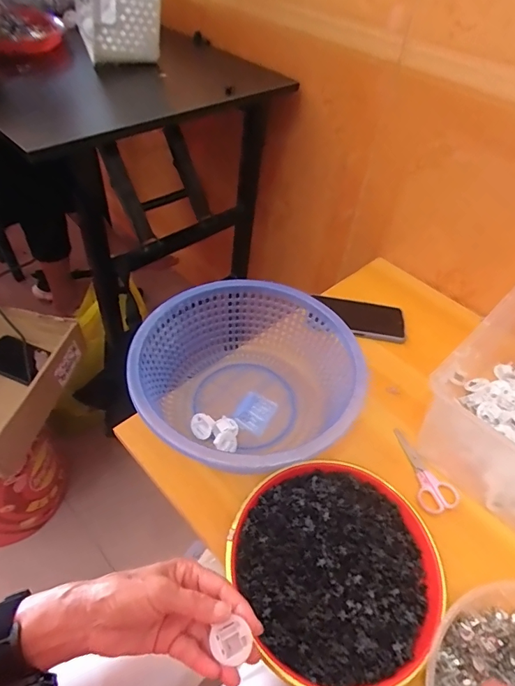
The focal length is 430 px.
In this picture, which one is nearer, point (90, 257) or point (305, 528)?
point (305, 528)

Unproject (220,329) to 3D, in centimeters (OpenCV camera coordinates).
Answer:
(-5.6, -2.0, 63.9)

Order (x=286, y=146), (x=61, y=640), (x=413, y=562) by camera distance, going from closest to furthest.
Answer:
(x=61, y=640)
(x=413, y=562)
(x=286, y=146)

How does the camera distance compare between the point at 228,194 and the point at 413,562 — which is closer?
the point at 413,562

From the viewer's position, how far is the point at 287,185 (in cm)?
99.7

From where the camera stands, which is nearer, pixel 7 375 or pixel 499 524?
pixel 499 524

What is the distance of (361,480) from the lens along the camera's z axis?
506 mm

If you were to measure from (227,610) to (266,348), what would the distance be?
1.269 ft

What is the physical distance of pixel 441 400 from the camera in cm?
56.3

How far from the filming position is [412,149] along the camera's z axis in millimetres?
718

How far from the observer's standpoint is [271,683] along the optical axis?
0.438 metres

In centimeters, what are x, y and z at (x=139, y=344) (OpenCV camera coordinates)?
(-14.1, 0.1, 50.9)

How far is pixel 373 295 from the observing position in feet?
2.562

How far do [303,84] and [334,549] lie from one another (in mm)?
809

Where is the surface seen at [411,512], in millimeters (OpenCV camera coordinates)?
(174, 191, 483)

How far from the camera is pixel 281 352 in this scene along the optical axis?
0.647 meters

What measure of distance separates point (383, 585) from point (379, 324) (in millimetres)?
416

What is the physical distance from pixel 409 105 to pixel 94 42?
0.557 metres

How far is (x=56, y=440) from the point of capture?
1009mm

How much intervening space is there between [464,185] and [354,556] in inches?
23.02

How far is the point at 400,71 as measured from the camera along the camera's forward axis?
69.2 cm

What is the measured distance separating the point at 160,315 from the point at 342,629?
40.0 cm

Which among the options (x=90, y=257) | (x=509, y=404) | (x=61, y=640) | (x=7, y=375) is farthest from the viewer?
(x=90, y=257)
